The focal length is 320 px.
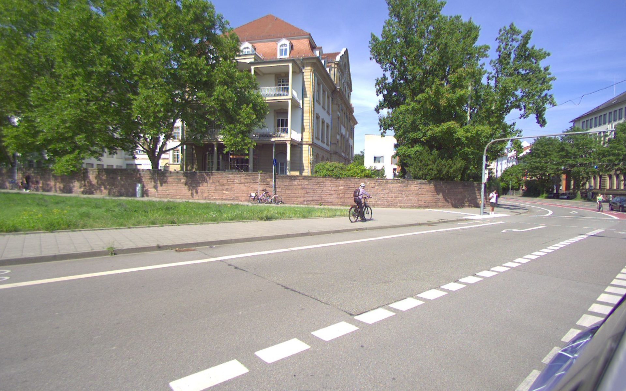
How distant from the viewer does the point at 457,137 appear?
27.2 m

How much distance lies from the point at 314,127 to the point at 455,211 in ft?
64.5

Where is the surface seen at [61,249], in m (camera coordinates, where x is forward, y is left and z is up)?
(7.16, 5.48, -1.22)

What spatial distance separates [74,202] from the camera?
1799 centimetres

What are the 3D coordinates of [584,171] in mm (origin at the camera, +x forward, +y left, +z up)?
(77869, -66392, 4779)

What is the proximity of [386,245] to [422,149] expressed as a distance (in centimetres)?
1957

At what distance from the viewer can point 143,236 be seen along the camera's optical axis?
8933mm

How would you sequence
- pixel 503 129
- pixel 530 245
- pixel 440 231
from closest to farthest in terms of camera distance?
pixel 530 245 < pixel 440 231 < pixel 503 129

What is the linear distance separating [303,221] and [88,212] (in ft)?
28.6

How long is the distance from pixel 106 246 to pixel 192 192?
758 inches

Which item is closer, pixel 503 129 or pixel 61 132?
pixel 61 132

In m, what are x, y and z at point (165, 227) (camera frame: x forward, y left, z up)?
(10.52, 4.65, -1.13)

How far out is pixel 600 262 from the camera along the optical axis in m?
7.26

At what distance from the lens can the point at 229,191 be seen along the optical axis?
83.5 ft

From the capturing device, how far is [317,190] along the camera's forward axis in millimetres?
24874

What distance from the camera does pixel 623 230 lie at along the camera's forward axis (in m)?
14.2

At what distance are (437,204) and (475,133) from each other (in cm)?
620

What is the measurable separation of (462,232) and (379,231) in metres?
3.24

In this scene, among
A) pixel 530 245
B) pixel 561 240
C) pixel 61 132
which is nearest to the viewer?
pixel 530 245

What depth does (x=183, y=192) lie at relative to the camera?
1041 inches

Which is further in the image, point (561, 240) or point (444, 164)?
point (444, 164)

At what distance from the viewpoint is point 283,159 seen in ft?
125

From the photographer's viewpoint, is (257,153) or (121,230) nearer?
(121,230)
